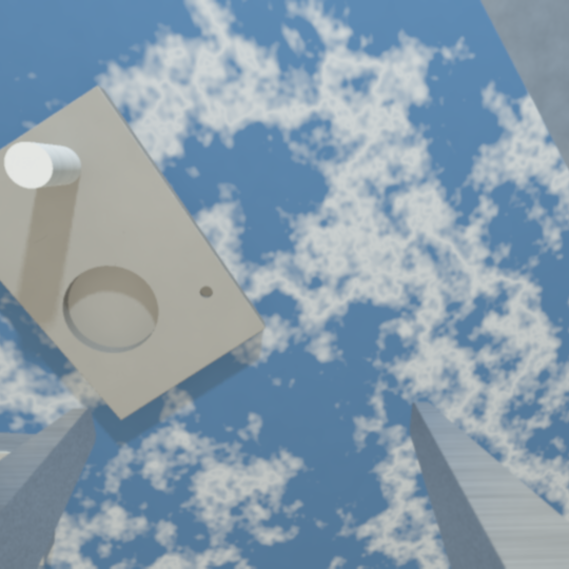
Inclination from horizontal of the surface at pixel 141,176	0 degrees
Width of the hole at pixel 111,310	0.05 m
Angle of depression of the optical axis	74 degrees
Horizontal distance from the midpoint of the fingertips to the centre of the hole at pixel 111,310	0.07 m
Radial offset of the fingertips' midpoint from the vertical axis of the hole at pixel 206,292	0.02 m
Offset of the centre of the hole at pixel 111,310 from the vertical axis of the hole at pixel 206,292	0.05 m
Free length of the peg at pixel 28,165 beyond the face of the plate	0.04 m
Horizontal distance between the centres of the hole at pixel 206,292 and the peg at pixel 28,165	0.09 m
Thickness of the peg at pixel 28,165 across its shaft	0.02 m
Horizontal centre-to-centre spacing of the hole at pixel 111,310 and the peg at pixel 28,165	0.07 m
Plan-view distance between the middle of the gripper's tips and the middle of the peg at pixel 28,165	0.11 m
